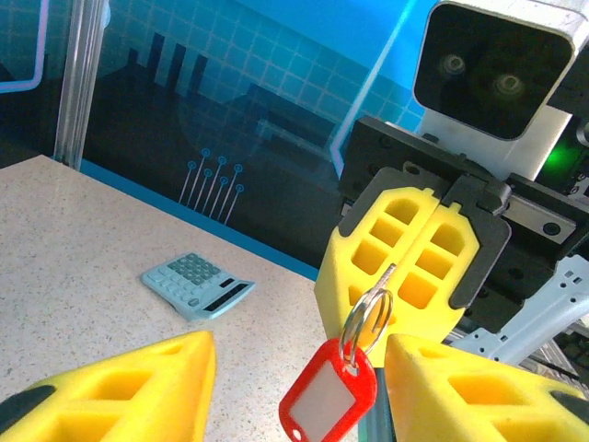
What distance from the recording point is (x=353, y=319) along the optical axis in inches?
3.92

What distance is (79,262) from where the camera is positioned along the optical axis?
52.9cm

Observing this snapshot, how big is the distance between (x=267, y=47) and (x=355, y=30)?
0.154m

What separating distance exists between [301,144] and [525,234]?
0.573m

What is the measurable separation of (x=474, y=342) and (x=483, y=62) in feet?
1.447

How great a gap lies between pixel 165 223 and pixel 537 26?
0.682m

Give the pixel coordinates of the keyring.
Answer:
(363,317)

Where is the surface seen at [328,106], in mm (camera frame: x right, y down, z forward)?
(62, -209, 656)

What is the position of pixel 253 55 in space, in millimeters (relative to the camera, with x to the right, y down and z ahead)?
(-73, -294, 636)

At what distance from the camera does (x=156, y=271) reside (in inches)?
22.23

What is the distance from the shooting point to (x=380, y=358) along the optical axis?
0.110 metres

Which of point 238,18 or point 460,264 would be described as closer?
point 460,264

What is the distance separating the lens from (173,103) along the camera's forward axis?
0.695 m

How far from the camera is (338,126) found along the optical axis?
0.669m

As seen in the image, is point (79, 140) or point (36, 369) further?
point (79, 140)

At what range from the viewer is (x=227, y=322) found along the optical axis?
55.6 cm

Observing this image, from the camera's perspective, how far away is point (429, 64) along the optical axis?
0.396 ft

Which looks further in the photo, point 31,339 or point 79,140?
point 79,140
